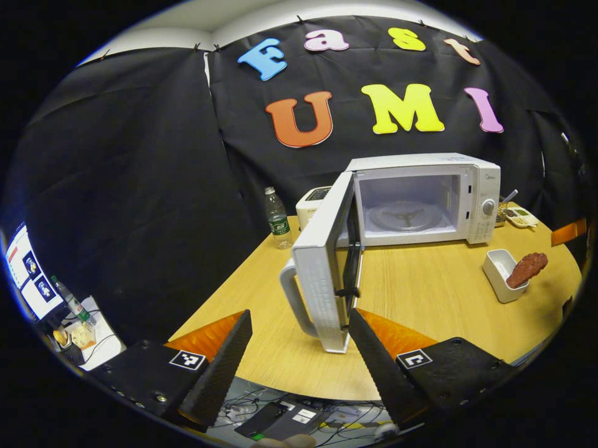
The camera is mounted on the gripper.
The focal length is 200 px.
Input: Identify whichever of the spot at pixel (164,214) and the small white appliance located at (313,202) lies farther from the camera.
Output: spot at pixel (164,214)
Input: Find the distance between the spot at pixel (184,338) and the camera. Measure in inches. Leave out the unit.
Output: 3
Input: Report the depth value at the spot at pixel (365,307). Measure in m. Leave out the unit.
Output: 0.33
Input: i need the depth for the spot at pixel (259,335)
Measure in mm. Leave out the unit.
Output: 306
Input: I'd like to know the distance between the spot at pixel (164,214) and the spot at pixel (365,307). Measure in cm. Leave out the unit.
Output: 76
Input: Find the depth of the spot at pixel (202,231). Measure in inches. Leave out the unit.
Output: 31
